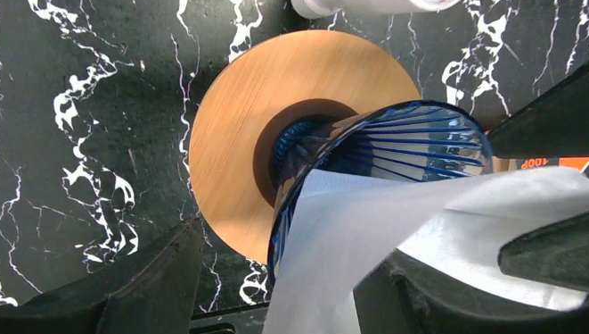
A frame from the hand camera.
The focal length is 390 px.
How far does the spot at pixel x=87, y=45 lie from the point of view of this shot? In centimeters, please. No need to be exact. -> 27 centimeters
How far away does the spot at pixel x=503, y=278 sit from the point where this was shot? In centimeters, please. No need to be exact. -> 14 centimeters
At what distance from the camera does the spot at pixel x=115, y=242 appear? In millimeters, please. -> 324 millimeters
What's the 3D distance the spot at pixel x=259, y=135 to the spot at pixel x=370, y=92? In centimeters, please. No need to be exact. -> 6 centimeters
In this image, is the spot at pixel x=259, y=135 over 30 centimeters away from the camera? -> No
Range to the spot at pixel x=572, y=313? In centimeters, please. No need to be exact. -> 4 centimeters
